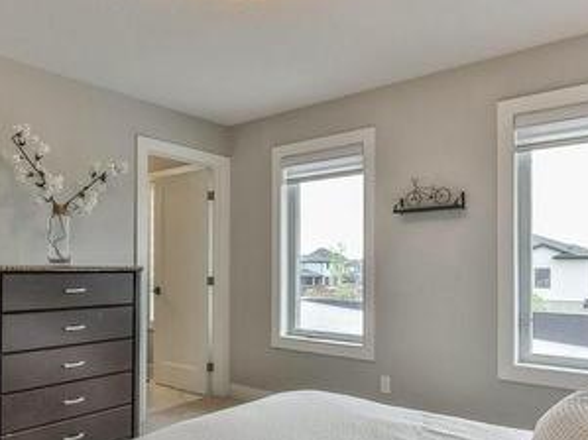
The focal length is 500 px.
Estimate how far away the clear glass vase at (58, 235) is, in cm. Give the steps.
Endpoints: (58, 213), (59, 264)
Actual size ~ 31.3 cm
Size in the image = sqrt((59 - 58)**2 + (264 - 213)**2) = 51 px
Depth = focal length * actual size / size in the image = 500 * 31.3 / 51 = 306.9 cm
